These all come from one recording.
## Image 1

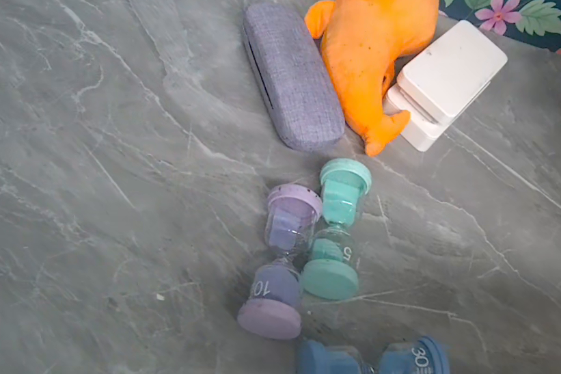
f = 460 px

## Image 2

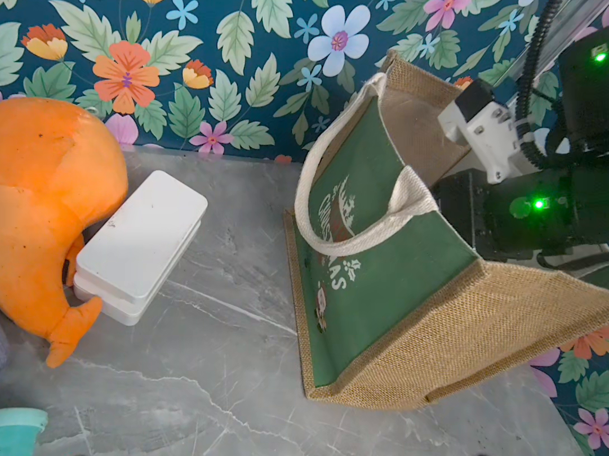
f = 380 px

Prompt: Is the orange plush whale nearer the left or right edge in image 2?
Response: left

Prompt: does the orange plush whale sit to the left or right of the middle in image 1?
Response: right

